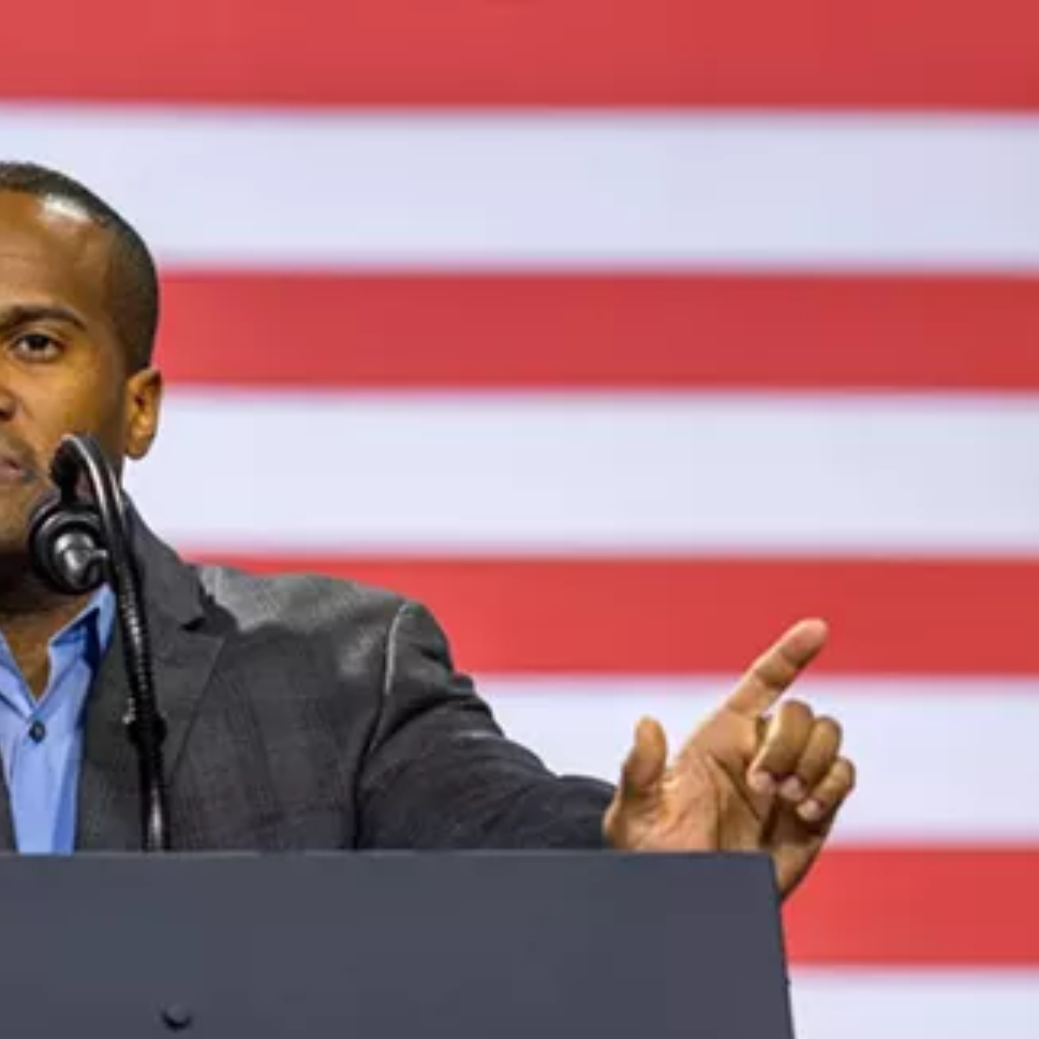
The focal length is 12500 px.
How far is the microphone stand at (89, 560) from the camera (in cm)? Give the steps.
Endpoints: (84, 436), (147, 851)
True size ≈ 23.0 cm
Size in the image = sqrt((147 - 84)^2 + (851 - 436)^2) = 420 px
Depth = focal length * true size / size in the image = 12500 * 23.0 / 420 = 684.5 cm
